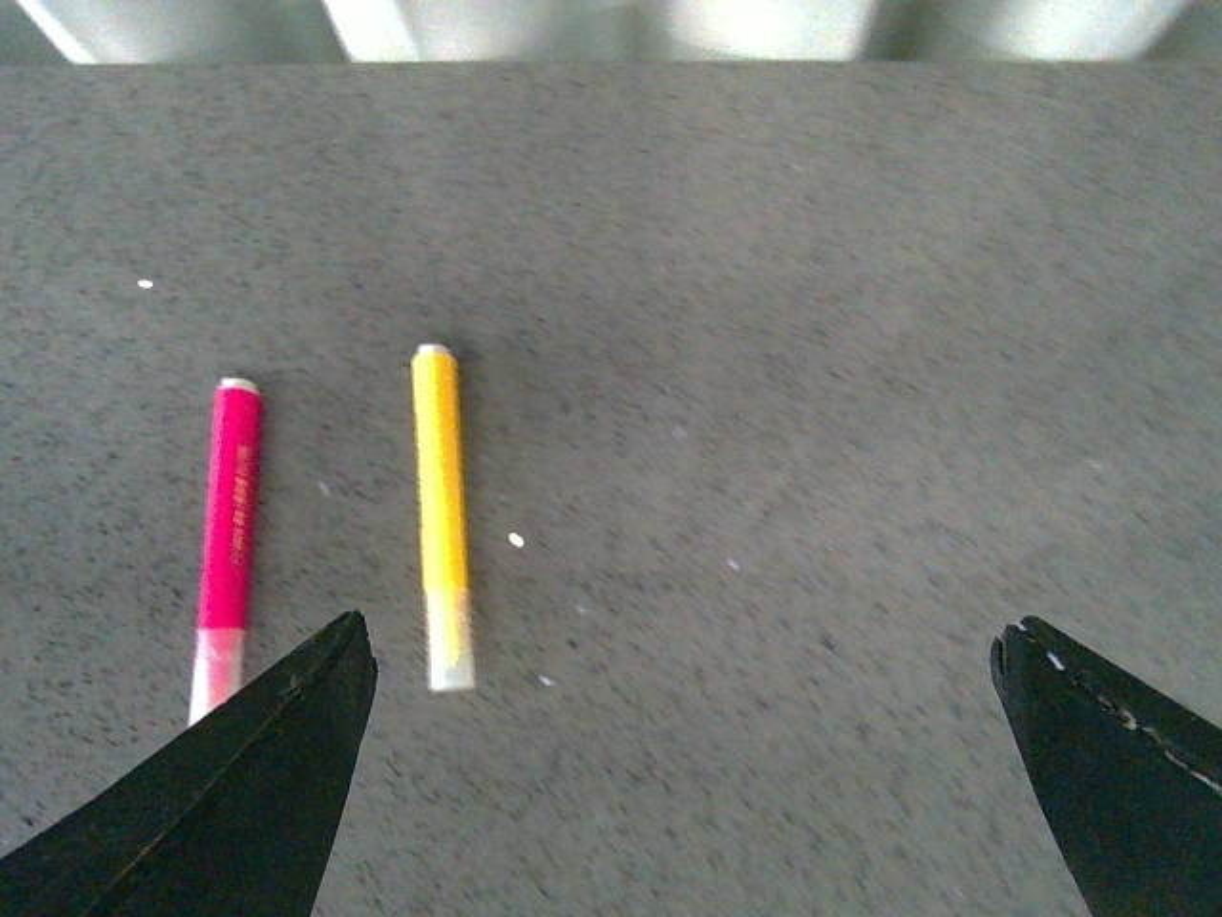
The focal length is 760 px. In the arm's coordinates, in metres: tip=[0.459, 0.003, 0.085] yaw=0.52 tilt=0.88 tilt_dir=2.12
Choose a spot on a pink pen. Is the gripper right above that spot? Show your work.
Pink pen: pixel (239, 405)
Where the gripper would land: (648, 706)
Error right in the image ≈ -0.163 m
Error up in the image ≈ 0.112 m
Image right, in the arm's axes = (cos(yaw), sin(yaw)) = (cos(0.52), sin(0.52)) = (0.868, 0.497)
Image up, in the arm's axes = (-sin(yaw), cos(yaw)) = (-0.497, 0.868)
Move = error right × image right + error up × image up = -0.163 × (0.868, 0.497) + 0.112 × (-0.497, 0.868) = (-0.197, 0.016) m
Goal = tip + move = (0.459, 0.003) + (-0.197, 0.016) = (0.262, 0.019) m
Length of the move = √((-0.197)² + 0.016²) = 0.198 m
Lined up (within 0.02 m)? 0.198 ≥ 0.02, so no
